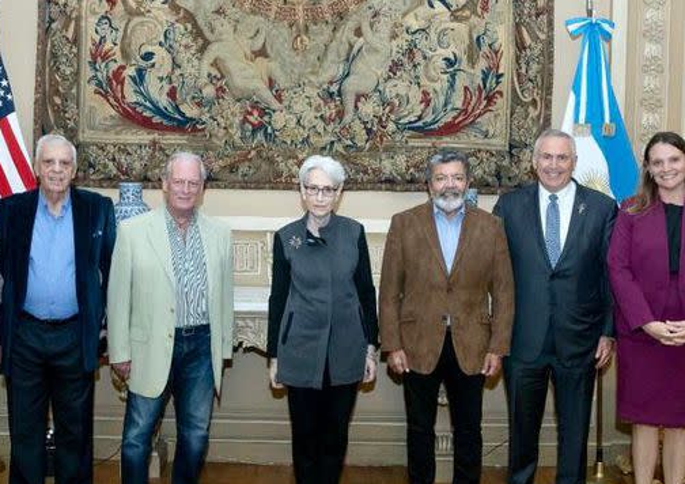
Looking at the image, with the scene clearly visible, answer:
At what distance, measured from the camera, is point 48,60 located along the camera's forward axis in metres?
4.49

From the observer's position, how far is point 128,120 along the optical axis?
457 centimetres

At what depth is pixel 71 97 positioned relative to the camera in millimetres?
4520

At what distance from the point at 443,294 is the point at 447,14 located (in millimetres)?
1804

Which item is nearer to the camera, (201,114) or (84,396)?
(84,396)

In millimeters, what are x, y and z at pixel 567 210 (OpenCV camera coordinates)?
(943, -136, 3648)

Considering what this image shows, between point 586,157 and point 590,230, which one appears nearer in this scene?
point 590,230

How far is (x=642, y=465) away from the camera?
3.61 m

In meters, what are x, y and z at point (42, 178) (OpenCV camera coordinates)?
(-1.23, -0.26, 3.42)

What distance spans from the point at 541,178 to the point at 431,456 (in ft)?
4.17

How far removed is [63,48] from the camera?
4490 millimetres

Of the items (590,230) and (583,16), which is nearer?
(590,230)

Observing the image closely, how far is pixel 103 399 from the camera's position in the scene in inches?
187

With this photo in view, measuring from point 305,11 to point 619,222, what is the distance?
2044mm

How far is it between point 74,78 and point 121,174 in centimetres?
58

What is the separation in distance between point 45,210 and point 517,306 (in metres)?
2.02

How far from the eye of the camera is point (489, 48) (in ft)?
15.3

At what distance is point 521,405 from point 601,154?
141cm

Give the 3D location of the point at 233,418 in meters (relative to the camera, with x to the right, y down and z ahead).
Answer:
(-0.61, 0.98, 4.79)

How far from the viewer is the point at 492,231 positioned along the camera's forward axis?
11.8ft

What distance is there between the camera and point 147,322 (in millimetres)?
3450
